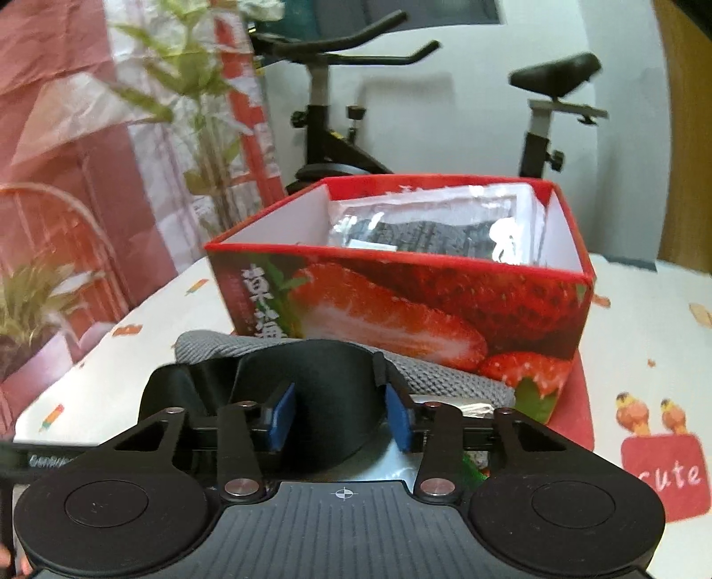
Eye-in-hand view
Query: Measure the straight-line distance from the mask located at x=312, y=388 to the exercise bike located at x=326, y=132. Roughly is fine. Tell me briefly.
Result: Looks like 0.85 m.
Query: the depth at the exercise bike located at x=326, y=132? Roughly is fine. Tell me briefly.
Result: Looks like 0.82 m.
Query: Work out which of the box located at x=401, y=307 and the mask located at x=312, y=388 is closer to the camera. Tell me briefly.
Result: It's the mask.
